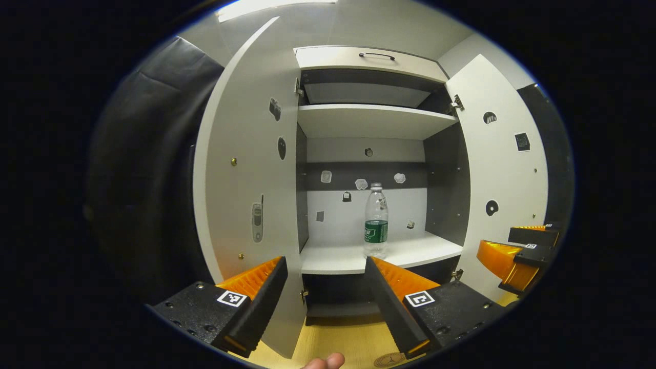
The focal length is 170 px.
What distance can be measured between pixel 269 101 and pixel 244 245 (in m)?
0.202

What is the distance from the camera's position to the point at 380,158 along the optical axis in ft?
2.009

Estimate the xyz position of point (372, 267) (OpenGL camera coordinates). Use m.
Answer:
(0.041, -0.082, -0.127)

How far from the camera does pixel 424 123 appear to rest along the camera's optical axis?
1.393ft

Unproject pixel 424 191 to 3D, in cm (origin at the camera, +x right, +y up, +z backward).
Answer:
(40.8, -2.4, -60.0)

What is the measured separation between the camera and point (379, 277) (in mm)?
104

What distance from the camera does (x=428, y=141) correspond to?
1.837 ft

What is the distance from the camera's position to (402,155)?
1.996 feet

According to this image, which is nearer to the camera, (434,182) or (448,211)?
(448,211)

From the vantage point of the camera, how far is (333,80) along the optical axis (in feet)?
1.421

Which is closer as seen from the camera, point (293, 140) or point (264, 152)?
point (264, 152)

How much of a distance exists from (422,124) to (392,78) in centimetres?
20.0

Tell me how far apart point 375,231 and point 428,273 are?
1.265ft

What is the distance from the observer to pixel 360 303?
0.383 m

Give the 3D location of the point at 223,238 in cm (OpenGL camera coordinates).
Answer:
(-8.0, -4.5, -10.3)

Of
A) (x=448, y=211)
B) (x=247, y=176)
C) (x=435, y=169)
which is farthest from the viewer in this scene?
(x=435, y=169)

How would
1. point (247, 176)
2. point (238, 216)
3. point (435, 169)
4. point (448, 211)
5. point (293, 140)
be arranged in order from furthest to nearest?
point (435, 169), point (448, 211), point (293, 140), point (247, 176), point (238, 216)

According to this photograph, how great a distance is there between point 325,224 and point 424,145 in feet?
1.845

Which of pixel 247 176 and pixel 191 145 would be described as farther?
pixel 191 145

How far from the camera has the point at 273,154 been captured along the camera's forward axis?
21.8cm

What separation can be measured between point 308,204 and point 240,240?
1.617ft

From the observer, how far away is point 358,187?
613 mm

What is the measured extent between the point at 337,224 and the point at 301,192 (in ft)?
0.701
